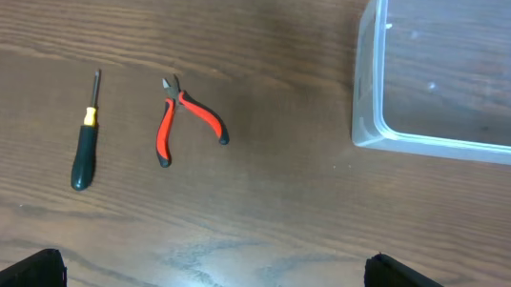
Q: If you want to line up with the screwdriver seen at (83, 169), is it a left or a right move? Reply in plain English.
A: To center on the screwdriver seen at (83, 169), the arm must translate left.
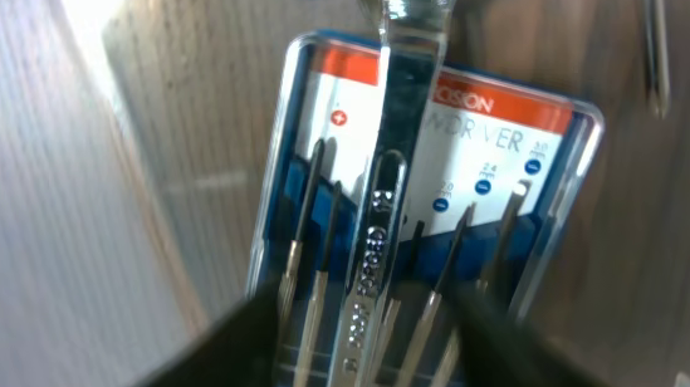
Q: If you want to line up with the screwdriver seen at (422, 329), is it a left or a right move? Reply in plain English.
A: To center on the screwdriver seen at (422, 329), the arm must translate right.
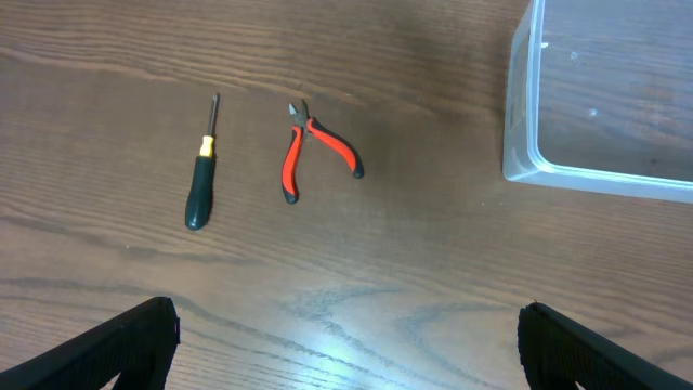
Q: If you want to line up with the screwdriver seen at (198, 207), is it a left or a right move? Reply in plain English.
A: To center on the screwdriver seen at (198, 207), the arm must translate left.
